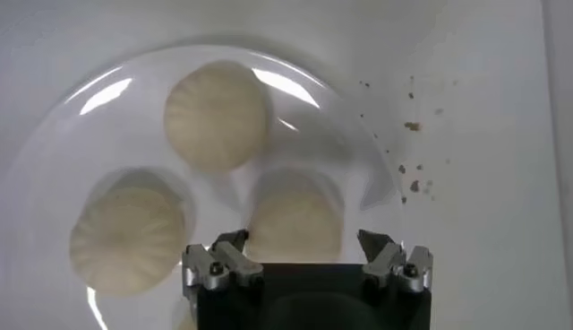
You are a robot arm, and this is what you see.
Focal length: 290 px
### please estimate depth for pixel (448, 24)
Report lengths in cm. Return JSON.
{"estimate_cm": 27.1}

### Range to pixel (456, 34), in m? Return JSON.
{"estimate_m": 0.272}

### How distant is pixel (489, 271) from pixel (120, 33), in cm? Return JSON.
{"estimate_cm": 38.6}

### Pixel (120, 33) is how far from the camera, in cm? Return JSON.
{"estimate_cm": 24.1}

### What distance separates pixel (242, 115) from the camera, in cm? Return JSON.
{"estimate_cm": 22.9}

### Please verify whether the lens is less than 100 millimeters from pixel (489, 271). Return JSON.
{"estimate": false}

